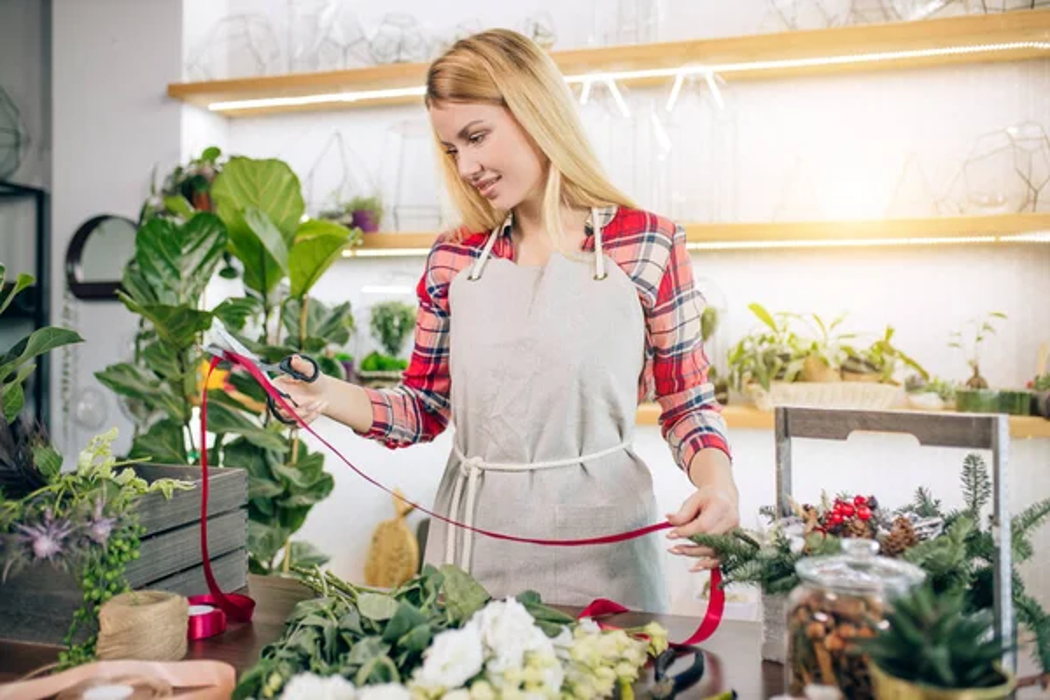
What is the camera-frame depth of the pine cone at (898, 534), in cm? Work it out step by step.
Edges: (880, 550), (913, 525)
Actual size parallel to the image plane ≈ 3.7 cm
Apparent size = √((913 − 880)² + (550 − 525)²) = 41 px
Focal length ≈ 870 px
Distance = focal length × actual size / apparent size = 870 × 3.7 / 41 = 78.5 cm
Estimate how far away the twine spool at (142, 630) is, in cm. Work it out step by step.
Edges: (98, 625), (188, 625)
Actual size parallel to the image plane ≈ 8.3 cm
Apparent size = 188 − 98 = 90 px
Distance = focal length × actual size / apparent size = 870 × 8.3 / 90 = 80.2 cm
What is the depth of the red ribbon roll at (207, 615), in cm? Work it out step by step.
Edges: (207, 594), (207, 638)
Actual size parallel to the image plane ≈ 4.8 cm
Apparent size = 638 − 594 = 44 px
Distance = focal length × actual size / apparent size = 870 × 4.8 / 44 = 94.9 cm
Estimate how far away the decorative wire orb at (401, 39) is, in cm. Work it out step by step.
Edges: (369, 40), (426, 40)
Actual size parallel to the image plane ≈ 20.4 cm
Apparent size = 426 − 369 = 57 px
Distance = focal length × actual size / apparent size = 870 × 20.4 / 57 = 311.4 cm
